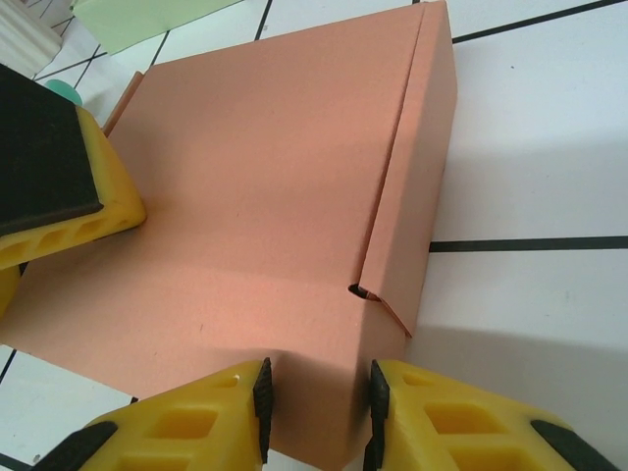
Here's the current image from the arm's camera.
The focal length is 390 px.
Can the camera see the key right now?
nope

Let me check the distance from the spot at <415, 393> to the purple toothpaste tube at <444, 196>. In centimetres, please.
I don't see the purple toothpaste tube anywhere in the frame.

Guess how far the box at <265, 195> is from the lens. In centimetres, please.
about 11.9 cm

